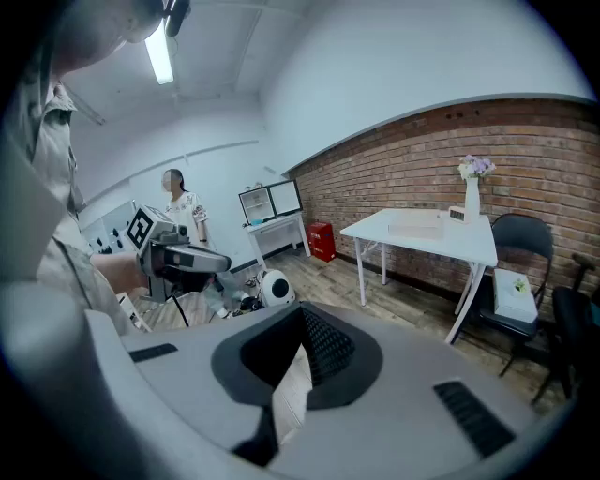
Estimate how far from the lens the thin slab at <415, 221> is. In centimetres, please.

61cm from the camera.

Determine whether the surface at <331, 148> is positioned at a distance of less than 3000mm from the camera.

yes

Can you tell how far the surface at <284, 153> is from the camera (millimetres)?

It's 2098mm away.

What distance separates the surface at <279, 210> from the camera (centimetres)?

The depth is 203cm.

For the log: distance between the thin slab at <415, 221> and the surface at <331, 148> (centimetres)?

roughly 129cm

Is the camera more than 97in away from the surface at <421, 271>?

no

